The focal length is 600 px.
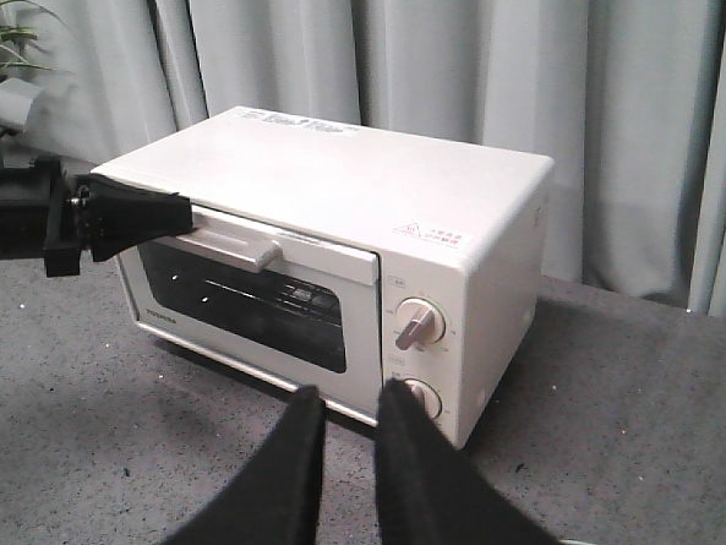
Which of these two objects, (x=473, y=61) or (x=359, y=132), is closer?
(x=359, y=132)

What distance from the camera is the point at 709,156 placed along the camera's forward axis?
23.00 inches

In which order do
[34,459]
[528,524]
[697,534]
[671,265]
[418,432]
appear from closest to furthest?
[528,524] < [418,432] < [697,534] < [34,459] < [671,265]

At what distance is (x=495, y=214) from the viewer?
0.424 meters

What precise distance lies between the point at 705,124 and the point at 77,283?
0.722 m

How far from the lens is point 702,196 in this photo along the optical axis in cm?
61.4

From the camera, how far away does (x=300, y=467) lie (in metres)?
0.083

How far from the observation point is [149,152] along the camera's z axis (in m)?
0.553

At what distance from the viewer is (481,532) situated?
6.7 cm

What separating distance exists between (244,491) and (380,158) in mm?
464

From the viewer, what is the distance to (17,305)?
2.325 ft

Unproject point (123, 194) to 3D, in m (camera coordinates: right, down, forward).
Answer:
(-0.167, -0.055, 0.417)

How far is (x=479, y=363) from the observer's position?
1.465 feet

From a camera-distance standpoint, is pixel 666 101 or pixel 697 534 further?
pixel 666 101

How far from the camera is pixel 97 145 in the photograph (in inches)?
41.78

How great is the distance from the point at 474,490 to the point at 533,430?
1.564 ft

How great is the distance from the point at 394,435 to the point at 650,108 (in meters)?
0.622

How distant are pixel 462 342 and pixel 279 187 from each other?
0.192 meters

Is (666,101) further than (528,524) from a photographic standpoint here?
Yes

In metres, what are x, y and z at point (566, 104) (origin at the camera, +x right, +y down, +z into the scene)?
(0.214, -0.176, 0.633)

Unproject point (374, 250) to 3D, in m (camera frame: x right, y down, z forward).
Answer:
(0.007, -0.015, 0.403)

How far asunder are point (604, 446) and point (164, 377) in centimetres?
40.7

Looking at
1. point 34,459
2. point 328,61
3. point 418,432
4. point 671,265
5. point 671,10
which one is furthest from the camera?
point 328,61
